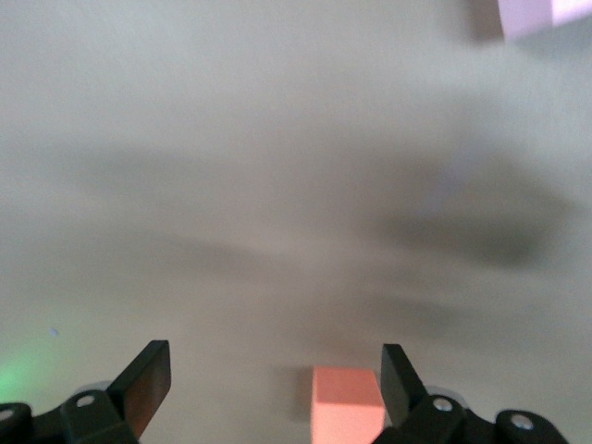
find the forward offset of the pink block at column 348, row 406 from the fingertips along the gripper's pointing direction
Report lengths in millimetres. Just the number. 141
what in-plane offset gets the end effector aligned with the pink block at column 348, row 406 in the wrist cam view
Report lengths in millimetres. right by 53, then down by 109
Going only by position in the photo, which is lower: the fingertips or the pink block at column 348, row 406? the pink block at column 348, row 406
